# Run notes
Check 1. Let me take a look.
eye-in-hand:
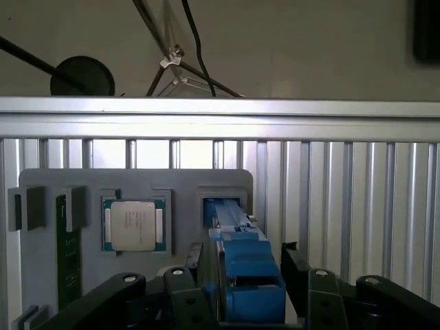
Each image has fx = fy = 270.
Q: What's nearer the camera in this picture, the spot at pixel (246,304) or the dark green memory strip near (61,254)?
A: spot at pixel (246,304)
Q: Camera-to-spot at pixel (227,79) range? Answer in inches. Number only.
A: 41.0
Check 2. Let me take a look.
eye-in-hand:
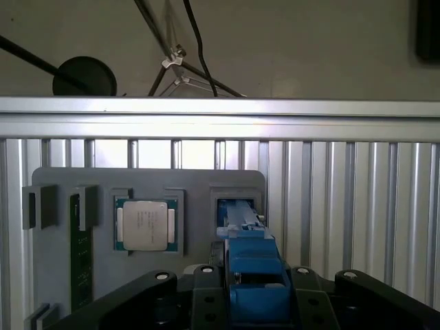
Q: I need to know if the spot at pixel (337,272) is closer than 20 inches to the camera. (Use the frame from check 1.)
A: Yes.
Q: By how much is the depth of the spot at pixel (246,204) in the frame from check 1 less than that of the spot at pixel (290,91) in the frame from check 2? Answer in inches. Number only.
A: 31.4
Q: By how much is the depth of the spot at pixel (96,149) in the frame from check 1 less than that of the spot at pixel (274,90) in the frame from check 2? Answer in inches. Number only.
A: 31.3
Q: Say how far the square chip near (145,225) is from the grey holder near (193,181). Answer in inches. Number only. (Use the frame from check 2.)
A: 2.2
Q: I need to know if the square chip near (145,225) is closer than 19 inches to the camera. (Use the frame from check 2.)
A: Yes.
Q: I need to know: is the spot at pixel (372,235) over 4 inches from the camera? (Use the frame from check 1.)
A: Yes.
